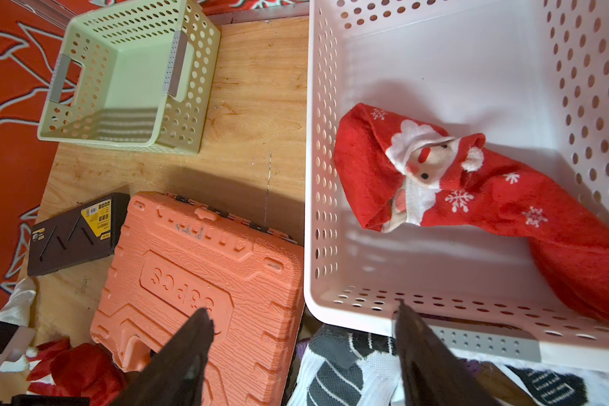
How far laterally do the gripper fingers have to travel to be aligned with the white basket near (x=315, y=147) (cm)?
0.8 cm right, roughly.
